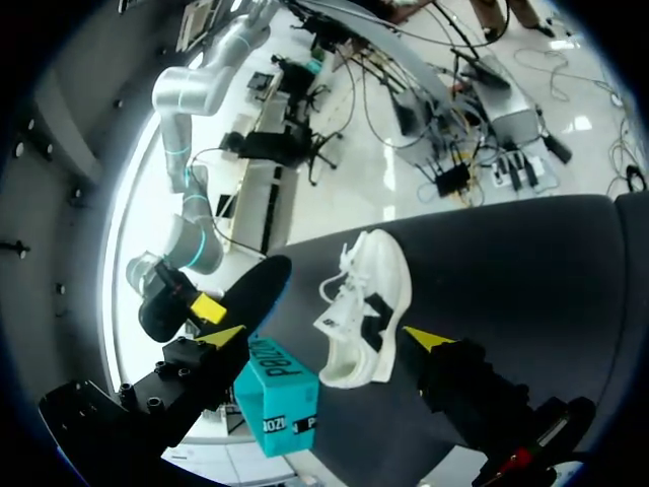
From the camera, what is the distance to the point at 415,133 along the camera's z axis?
87.3cm

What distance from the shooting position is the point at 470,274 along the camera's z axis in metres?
0.26

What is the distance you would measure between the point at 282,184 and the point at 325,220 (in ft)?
5.45

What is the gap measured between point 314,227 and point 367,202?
775 mm

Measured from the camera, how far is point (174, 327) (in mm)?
247

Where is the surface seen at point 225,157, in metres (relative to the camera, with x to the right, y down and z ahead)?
(-1.591, -1.459, 2.945)

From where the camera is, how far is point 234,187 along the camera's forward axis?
301.0 centimetres

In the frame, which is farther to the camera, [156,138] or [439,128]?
[156,138]

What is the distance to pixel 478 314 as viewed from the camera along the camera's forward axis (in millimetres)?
234

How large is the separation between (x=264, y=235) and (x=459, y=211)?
3274mm

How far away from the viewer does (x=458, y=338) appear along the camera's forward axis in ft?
0.82

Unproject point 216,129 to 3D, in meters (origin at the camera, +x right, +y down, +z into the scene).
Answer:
(-1.818, -2.003, 2.847)

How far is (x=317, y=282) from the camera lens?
59.1 cm

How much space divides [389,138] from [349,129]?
0.70 m

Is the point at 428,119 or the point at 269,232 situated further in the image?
the point at 269,232

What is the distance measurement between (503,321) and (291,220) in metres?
2.71

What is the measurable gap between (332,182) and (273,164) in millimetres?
1877

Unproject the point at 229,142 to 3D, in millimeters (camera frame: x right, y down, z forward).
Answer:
(-862, -962, 1629)

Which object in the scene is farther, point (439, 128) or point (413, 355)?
point (439, 128)

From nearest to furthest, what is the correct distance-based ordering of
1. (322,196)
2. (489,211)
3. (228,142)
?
(489,211) → (228,142) → (322,196)

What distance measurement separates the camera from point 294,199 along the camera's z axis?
282.9cm

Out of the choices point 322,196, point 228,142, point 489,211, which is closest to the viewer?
point 489,211

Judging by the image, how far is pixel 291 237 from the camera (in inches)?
106.08
